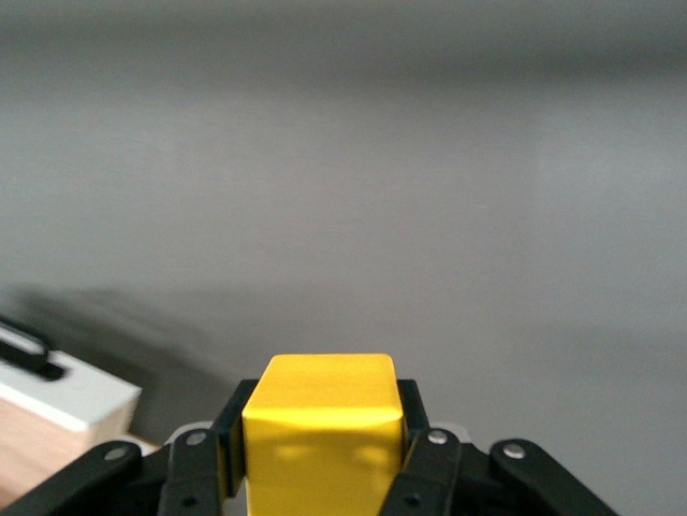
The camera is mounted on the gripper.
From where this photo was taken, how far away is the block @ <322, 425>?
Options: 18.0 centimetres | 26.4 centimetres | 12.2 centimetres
12.2 centimetres

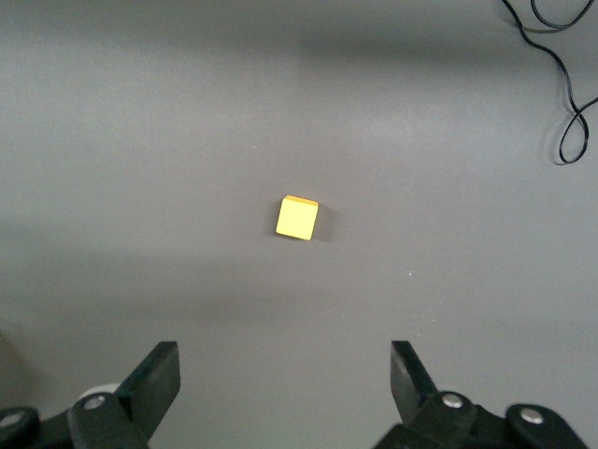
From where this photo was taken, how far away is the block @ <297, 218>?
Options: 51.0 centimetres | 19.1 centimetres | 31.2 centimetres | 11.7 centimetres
51.0 centimetres

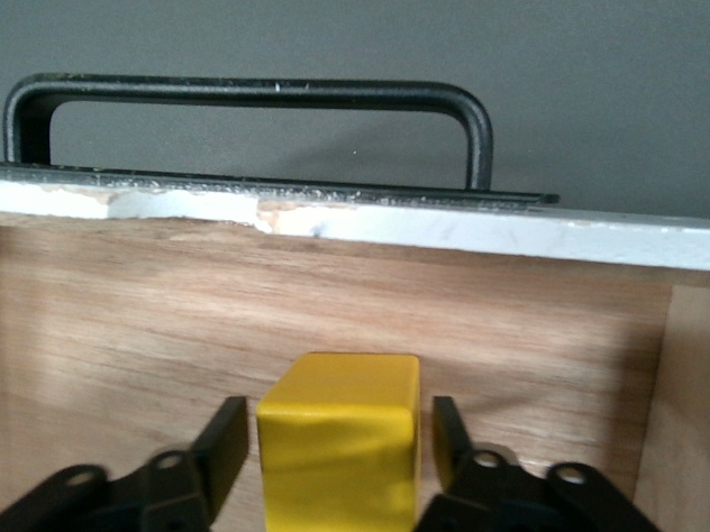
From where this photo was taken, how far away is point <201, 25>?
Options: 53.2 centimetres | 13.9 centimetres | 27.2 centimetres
27.2 centimetres

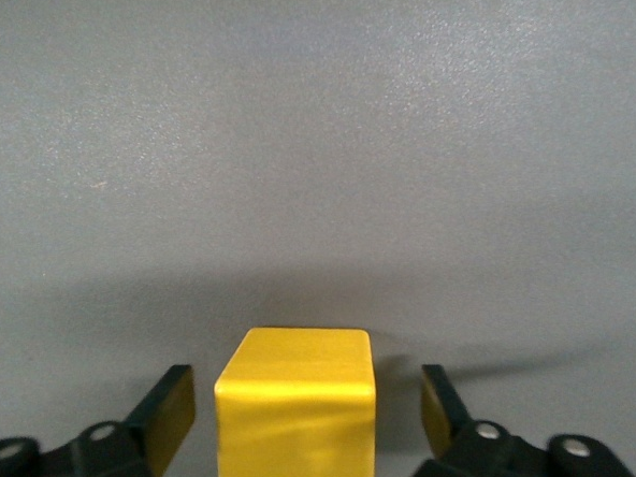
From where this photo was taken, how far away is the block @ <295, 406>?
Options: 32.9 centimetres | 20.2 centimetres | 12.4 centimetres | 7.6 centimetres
12.4 centimetres

